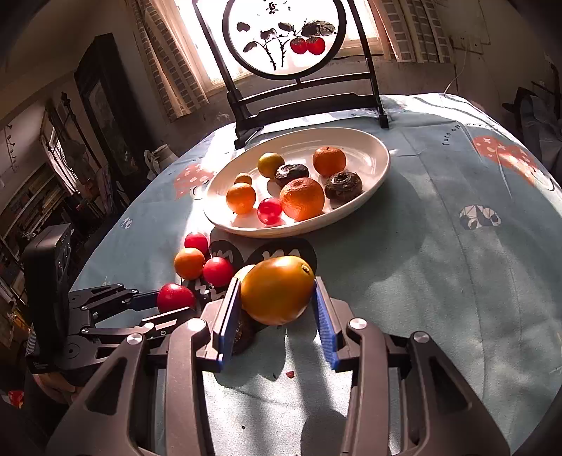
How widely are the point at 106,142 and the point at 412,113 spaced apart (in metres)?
2.057

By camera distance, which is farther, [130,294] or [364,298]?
[130,294]

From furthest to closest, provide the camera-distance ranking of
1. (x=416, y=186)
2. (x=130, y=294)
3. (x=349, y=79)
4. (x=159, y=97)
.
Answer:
(x=159, y=97) > (x=349, y=79) > (x=416, y=186) > (x=130, y=294)

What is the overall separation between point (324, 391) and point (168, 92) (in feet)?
4.332

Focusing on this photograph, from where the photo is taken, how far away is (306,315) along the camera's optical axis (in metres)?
0.160

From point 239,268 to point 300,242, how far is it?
0.068 meters

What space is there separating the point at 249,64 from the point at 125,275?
1.750ft

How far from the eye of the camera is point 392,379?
4.02 inches

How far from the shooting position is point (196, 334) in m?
0.070

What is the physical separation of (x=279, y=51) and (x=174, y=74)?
0.942m

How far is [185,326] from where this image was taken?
0.074m

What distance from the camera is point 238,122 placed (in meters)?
0.497

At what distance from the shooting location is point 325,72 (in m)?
0.837

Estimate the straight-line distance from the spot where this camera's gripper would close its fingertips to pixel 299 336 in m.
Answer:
0.051

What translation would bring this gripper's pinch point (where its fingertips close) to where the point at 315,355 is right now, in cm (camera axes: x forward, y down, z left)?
(0.4, 5.4, -2.5)

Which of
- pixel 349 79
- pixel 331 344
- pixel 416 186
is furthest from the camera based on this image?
pixel 349 79

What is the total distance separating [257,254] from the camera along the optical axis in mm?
221

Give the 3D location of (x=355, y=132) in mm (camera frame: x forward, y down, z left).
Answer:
(299, -150, -120)

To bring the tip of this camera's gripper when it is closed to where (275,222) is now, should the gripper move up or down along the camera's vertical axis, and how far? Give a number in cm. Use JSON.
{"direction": "up", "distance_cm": 4.3}

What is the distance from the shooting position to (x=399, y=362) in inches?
2.42

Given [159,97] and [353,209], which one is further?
[159,97]

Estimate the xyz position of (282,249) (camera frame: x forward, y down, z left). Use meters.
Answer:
(0.213, 0.021, -0.004)

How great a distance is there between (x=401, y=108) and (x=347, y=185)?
39.7cm

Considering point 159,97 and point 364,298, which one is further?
point 159,97

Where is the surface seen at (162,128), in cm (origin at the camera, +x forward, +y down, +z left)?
(131.5, -74.7, 86.1)

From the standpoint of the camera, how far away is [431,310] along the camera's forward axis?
0.120m

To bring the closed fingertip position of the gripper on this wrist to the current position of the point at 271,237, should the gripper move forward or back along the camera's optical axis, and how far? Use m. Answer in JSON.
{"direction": "forward", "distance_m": 0.080}
